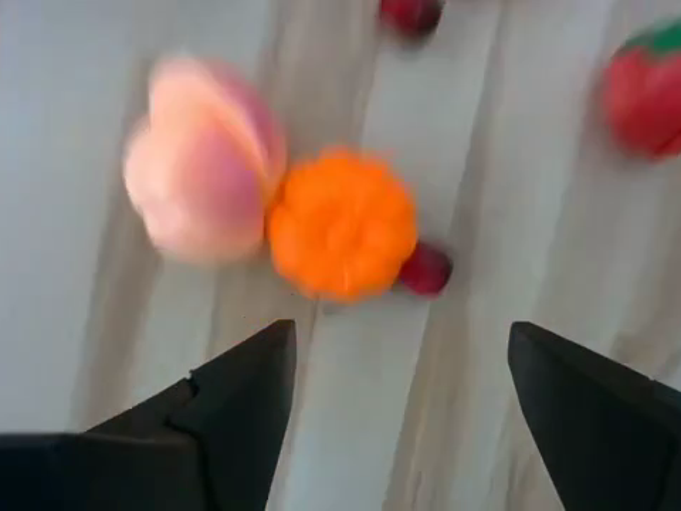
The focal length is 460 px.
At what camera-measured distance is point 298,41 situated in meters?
0.173

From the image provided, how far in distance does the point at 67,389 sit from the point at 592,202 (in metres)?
0.227

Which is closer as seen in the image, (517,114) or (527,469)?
(517,114)

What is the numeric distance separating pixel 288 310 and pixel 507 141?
112 mm

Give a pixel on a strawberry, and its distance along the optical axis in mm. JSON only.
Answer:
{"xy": [673, 87], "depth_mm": 154}

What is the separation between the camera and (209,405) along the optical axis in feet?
0.216

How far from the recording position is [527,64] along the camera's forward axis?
0.182 meters

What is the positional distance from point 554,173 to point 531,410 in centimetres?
12.8

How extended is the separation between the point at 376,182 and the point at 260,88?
0.207ft

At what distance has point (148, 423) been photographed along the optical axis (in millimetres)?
61

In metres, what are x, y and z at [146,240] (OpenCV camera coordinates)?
(-0.073, -0.006, 0.176)

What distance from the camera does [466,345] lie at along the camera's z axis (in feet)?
0.641

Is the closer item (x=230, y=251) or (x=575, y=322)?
(x=230, y=251)

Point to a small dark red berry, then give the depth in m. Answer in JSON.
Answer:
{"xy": [426, 267], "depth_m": 0.169}

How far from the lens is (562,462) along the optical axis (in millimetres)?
81

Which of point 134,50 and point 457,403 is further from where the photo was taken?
point 457,403

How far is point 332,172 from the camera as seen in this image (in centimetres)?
14.6

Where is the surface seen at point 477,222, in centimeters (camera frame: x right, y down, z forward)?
(5.7, -1.4, 18.9)

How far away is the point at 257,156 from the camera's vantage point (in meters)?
0.140
